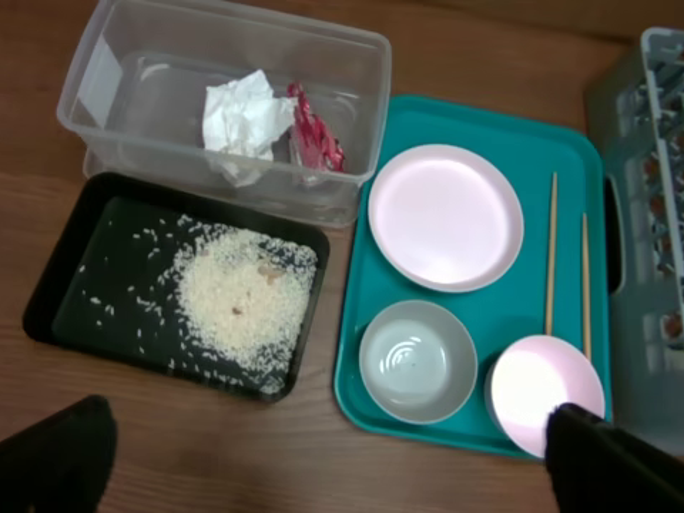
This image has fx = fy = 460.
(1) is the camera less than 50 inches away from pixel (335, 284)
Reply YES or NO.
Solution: YES.
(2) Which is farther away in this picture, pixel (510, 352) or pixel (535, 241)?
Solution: Pixel (535, 241).
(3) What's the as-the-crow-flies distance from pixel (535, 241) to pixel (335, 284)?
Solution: 9.9 inches.
